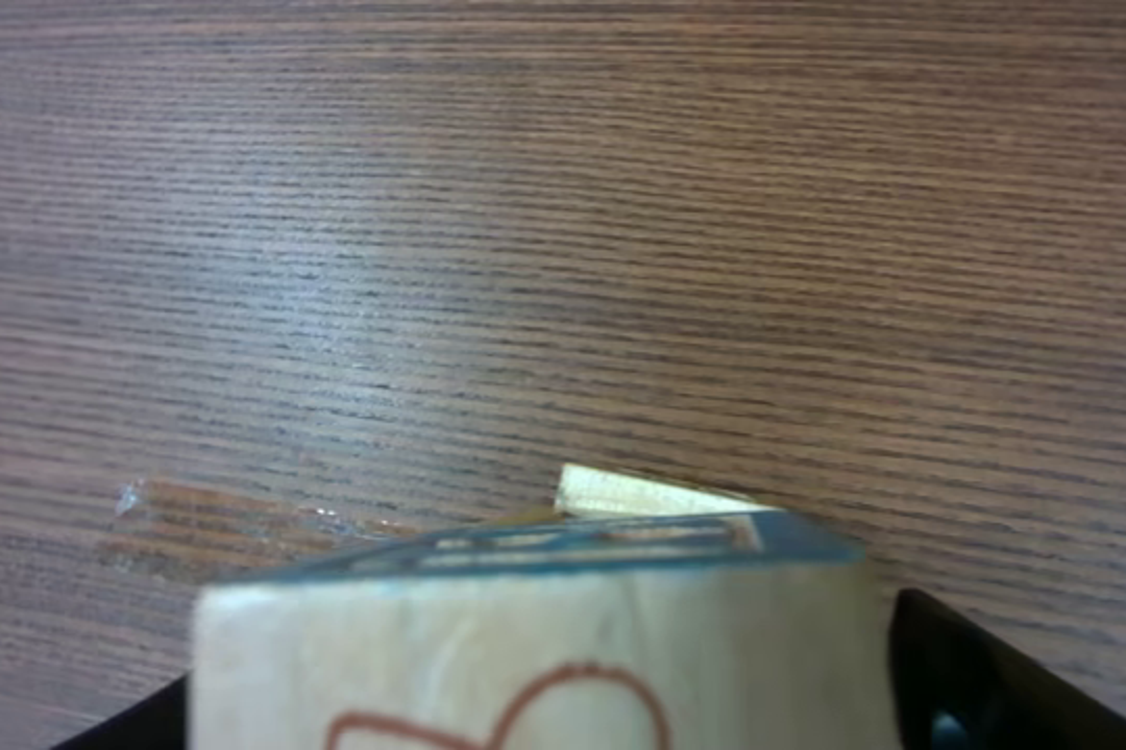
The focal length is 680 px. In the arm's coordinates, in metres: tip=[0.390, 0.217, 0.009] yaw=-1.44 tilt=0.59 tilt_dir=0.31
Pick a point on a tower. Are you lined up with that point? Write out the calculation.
Tower: at (528, 646)
Going straight down, the gripper lands at: (624, 621)
Error right in the picture ≈ -0.003 m
Error up in the picture ≈ 0.005 m (measured parallel to the ground, though from here the point appears below the landing spot)
Picture right, in the arm's axes = (cos(yaw), sin(yaw)) = (cos(-1.44), sin(-1.44)) = (0.130, -0.991)
Picture up, in the arm's axes = (-sin(yaw), cos(yaw)) = (0.991, 0.130)
Move = error right · picture right + error up · picture up = -0.003 · (0.130, -0.991) + 0.005 · (0.991, 0.130) = (0.005, 0.004) m
Target = tip + move = (0.390, 0.217) + (0.005, 0.004) = (0.395, 0.221) m
Length of the move = √(0.005² + 0.004²) = 0.006 m
Lined up (within 0.02 m)? 0.006 < 0.02, so yes
